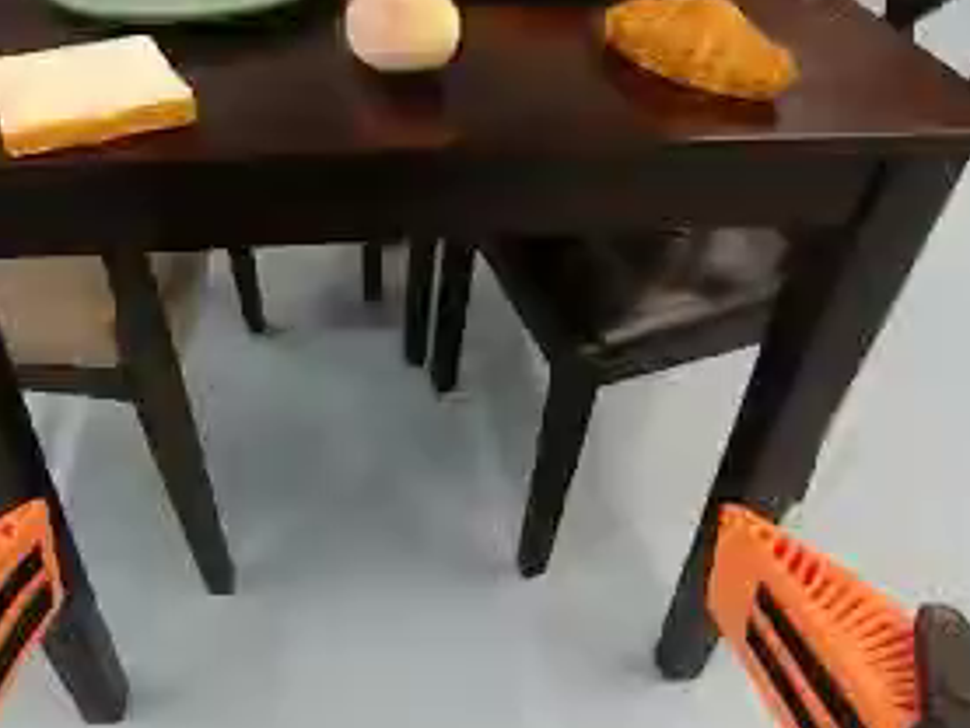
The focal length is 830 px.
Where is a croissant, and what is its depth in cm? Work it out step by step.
Pixel: (691, 40)
Edge pixels: (613, 7), (797, 74)
Size in the image = √((797 - 613)² + (74 - 7)²) = 196 px
Physical size ≈ 13.4 cm
Depth = focal length · physical size / size in the image = 830 · 13.4 / 196 = 56.7 cm
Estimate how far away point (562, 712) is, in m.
0.958
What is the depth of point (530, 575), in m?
1.068
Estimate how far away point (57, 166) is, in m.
0.475
